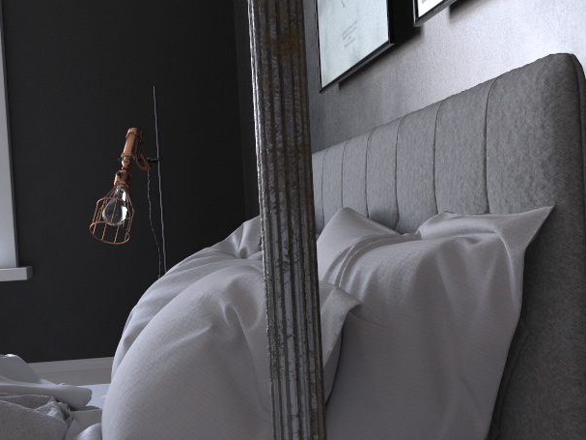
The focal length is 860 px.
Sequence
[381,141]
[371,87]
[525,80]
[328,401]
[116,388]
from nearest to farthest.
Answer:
[525,80], [328,401], [116,388], [381,141], [371,87]

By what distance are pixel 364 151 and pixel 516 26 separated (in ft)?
1.84

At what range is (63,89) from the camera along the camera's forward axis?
16.7 ft

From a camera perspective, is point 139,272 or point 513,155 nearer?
point 513,155

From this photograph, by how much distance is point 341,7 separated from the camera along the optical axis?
2.70 metres

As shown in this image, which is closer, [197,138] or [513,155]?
[513,155]

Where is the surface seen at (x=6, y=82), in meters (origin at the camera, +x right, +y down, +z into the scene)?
(-1.70, -0.82, 4.99)

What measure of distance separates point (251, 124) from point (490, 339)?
12.1 ft

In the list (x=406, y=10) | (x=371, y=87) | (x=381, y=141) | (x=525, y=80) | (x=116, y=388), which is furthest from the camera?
(x=371, y=87)

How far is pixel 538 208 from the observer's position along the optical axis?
1292 millimetres

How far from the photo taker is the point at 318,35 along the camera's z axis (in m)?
3.00

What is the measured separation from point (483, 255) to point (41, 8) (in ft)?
14.3

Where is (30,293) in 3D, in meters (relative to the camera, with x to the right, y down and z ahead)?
(-1.58, 0.44, 5.03)

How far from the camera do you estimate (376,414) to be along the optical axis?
1.39 meters

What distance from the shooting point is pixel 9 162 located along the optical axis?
489cm

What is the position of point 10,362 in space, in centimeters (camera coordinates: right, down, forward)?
(-75, 38, 221)

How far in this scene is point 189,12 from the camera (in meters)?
5.25

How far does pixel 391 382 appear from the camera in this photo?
1392mm

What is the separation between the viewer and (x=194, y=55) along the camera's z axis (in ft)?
17.2

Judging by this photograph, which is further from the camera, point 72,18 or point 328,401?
point 72,18

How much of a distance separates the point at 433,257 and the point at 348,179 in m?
0.89

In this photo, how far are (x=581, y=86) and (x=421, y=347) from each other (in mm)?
456

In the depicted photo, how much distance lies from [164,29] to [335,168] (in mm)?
3109
